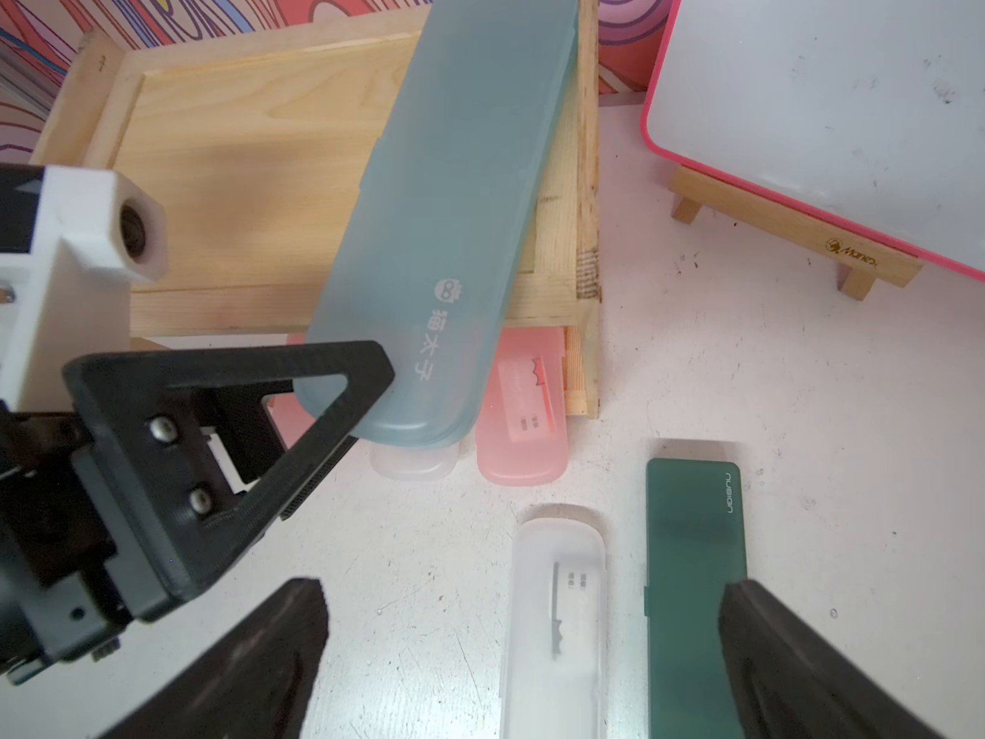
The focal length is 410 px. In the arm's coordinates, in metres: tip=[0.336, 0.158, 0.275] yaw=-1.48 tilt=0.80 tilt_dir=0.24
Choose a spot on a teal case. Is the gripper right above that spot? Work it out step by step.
Teal case: at (428, 257)
Going straight down, the gripper lands at: (577, 546)
Offset right in the picture ≈ -0.047 m
Offset up in the picture ≈ 0.109 m
Picture right, in the arm's axes = (cos(yaw), sin(yaw)) = (cos(-1.48), sin(-1.48)) = (0.091, -0.996)
Picture up, in the arm's axes = (-sin(yaw), cos(yaw)) = (0.996, 0.091)
Move = offset right × picture right + offset up × picture up = -0.047 × (0.091, -0.996) + 0.109 × (0.996, 0.091) = (0.104, 0.057) m
Target = tip + move = (0.336, 0.158) + (0.104, 0.057) = (0.440, 0.215) m
Length of the move = √(0.104² + 0.057²) = 0.119 m
Lined up (within 0.02 m)? 0.119 ≥ 0.02, so no
